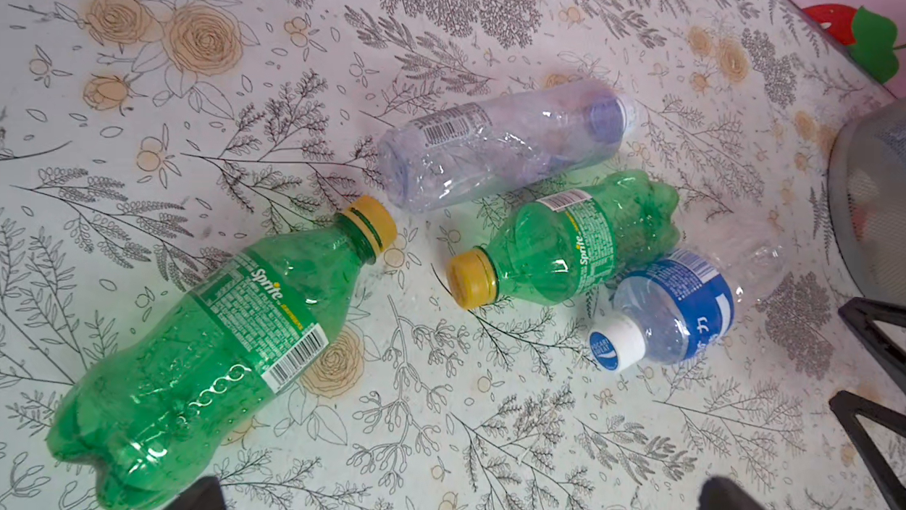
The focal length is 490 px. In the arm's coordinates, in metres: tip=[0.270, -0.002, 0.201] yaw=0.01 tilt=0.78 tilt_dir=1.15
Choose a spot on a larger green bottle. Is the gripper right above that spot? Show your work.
Larger green bottle: pixel (214, 350)
Where the gripper would land: (325, 406)
Offset right in the picture ≈ -0.054 m
Offset up in the picture ≈ 0.028 m
Picture right, in the arm's axes = (cos(yaw), sin(yaw)) = (cos(0.01), sin(0.01)) = (1.000, 0.010)
Picture up, in the arm's axes = (-sin(yaw), cos(yaw)) = (-0.010, 1.000)
Move = offset right × picture right + offset up × picture up = -0.054 × (1.000, 0.010) + 0.028 × (-0.010, 1.000) = (-0.054, 0.027) m
Goal = tip + move = (0.270, -0.002) + (-0.054, 0.027) = (0.216, 0.025) m
Distance to move = √((-0.054)² + 0.027²) = 0.060 m
Lined up (within 0.02 m)? 0.060 ≥ 0.02, so no
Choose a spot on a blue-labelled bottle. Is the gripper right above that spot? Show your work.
Blue-labelled bottle: pixel (677, 307)
Where the gripper would land: (325, 406)
Offset right in the picture ≈ 0.203 m
Offset up in the picture ≈ 0.051 m
Picture right, in the arm's axes = (cos(yaw), sin(yaw)) = (cos(0.01), sin(0.01)) = (1.000, 0.010)
Picture up, in the arm's axes = (-sin(yaw), cos(yaw)) = (-0.010, 1.000)
Move = offset right × picture right + offset up × picture up = 0.203 × (1.000, 0.010) + 0.051 × (-0.010, 1.000) = (0.202, 0.053) m
Goal = tip + move = (0.270, -0.002) + (0.202, 0.053) = (0.472, 0.051) m
Distance to move = √(0.202² + 0.053²) = 0.209 m
Lined up (within 0.02 m)? 0.209 ≥ 0.02, so no
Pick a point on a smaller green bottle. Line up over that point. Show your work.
Smaller green bottle: pixel (576, 238)
Where the gripper would land: (325, 406)
Offset right in the picture ≈ 0.127 m
Offset up in the picture ≈ 0.086 m
Picture right, in the arm's axes = (cos(yaw), sin(yaw)) = (cos(0.01), sin(0.01)) = (1.000, 0.010)
Picture up, in the arm's axes = (-sin(yaw), cos(yaw)) = (-0.010, 1.000)
Move = offset right × picture right + offset up × picture up = 0.127 × (1.000, 0.010) + 0.086 × (-0.010, 1.000) = (0.126, 0.087) m
Goal = tip + move = (0.270, -0.002) + (0.126, 0.087) = (0.396, 0.085) m
Distance to move = √(0.126² + 0.087²) = 0.153 m
Lined up already (within 0.02 m)? 0.153 ≥ 0.02, so no
